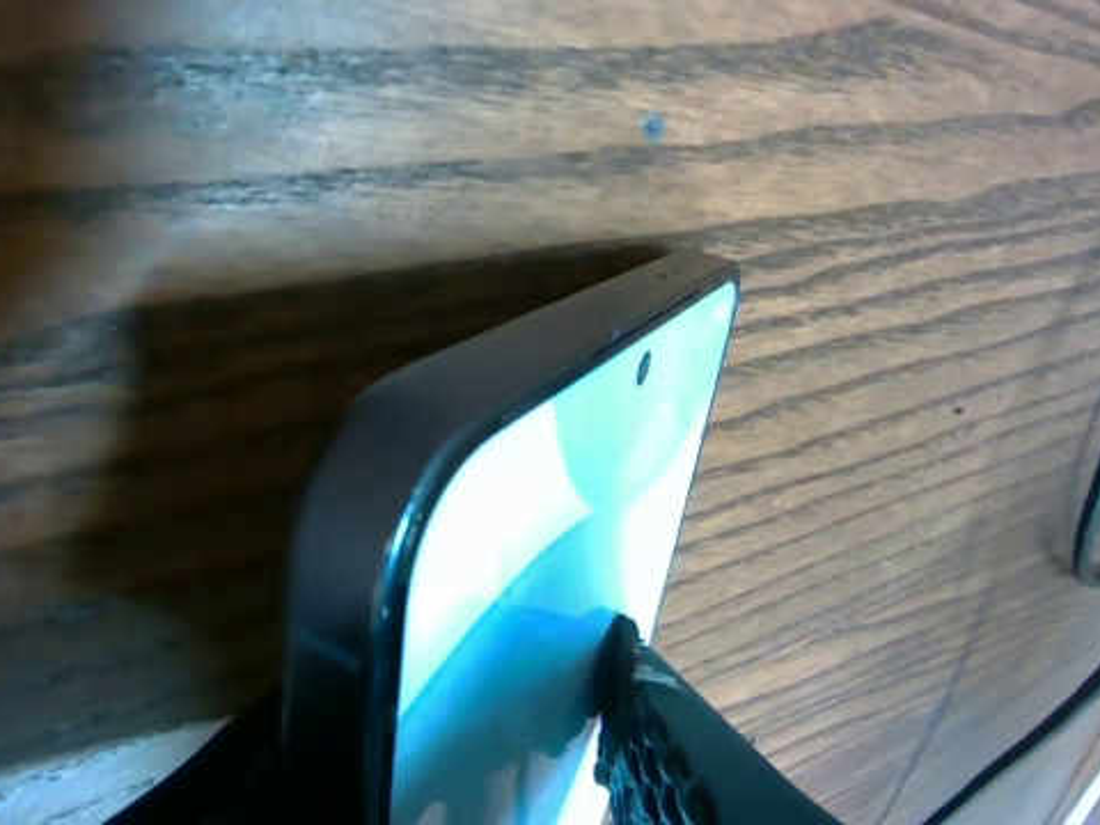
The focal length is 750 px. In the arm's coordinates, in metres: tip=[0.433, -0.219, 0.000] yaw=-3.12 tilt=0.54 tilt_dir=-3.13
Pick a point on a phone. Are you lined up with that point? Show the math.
Phone: pixel (496, 496)
Where the gripper would land: (477, 676)
Error right in the image ≈ -0.008 m, ignoring height (the point only appears right of the landing spot because of the viewpoint)
Error up in the image ≈ 0.040 m
Image right, in the arm's axes = (cos(yaw), sin(yaw)) = (cos(-3.12), sin(-3.12)) = (-1.000, -0.022)
Image up, in the arm's axes = (-sin(yaw), cos(yaw)) = (0.022, -1.000)
Move = error right · image right + error up · image up = -0.008 · (-1.000, -0.022) + 0.040 · (0.022, -1.000) = (0.009, -0.040) m
Target = tip + move = (0.433, -0.219) + (0.009, -0.040) = (0.442, -0.259) m
Length of the move = √(0.009² + (-0.040)²) = 0.041 m
Lined up (within 0.02 m)? 0.041 ≥ 0.02, so no
